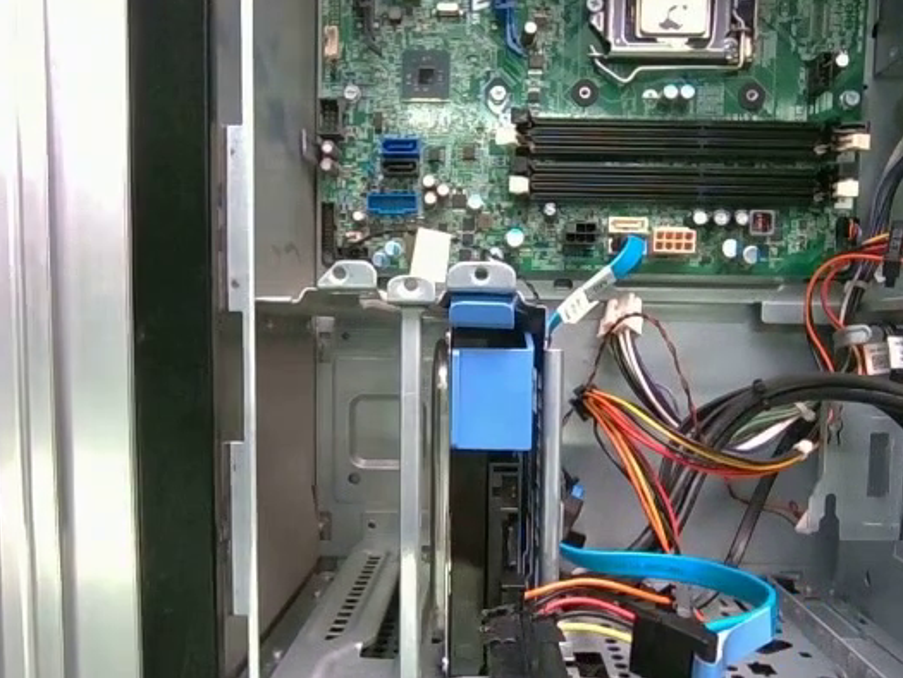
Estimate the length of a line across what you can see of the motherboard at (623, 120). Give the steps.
Physical span: about 24.7 cm
Edges: (317, 120), (862, 120)
Span in pixels = 862 - 317 = 545 px
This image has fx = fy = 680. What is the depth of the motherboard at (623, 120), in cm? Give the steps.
Distance = focal length * physical span / span in pixels = 680 * 24.7 / 545 = 30.8 cm
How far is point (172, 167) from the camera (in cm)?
15.8
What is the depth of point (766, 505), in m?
0.33
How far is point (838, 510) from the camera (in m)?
0.28
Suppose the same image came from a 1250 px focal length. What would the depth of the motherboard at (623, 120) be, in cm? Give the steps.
Distance = focal length * physical span / span in pixels = 1250 * 24.7 / 545 = 56.7 cm
